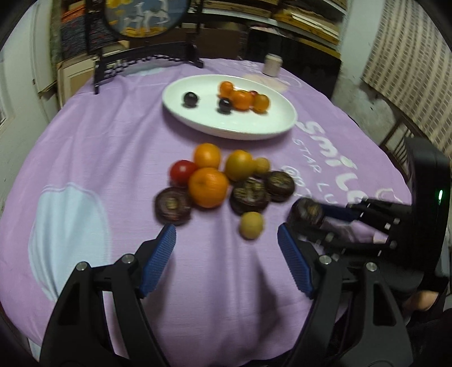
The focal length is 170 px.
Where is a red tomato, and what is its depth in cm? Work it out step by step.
Location: (181, 171)
Edge pixels: (174, 183), (189, 161)
Apparent size = sqrt((189 - 174)^2 + (183 - 161)^2) = 27 px
Real size ≈ 2.9 cm
Depth = focal length * real size / apparent size = 170 * 2.9 / 27 = 18.3 cm
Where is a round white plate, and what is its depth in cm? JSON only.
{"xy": [248, 125], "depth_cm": 29.0}
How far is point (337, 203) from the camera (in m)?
0.213
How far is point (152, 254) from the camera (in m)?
0.078
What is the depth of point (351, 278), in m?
0.059
